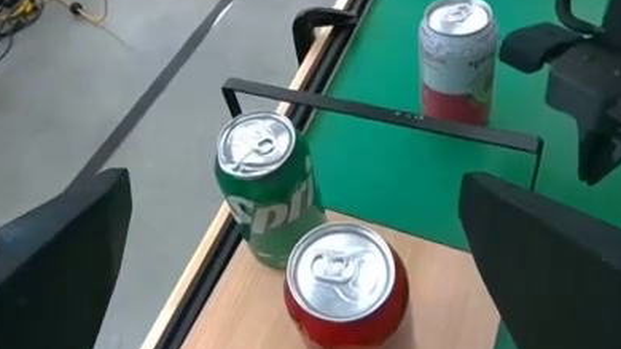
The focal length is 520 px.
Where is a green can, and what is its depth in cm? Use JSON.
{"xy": [265, 160], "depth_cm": 31.7}
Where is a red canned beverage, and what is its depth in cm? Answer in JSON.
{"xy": [346, 279], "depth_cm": 25.2}
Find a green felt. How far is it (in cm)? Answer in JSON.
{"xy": [392, 169], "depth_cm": 48.8}
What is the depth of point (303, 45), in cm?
66.5
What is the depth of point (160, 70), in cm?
205.7
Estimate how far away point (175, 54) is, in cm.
210.8
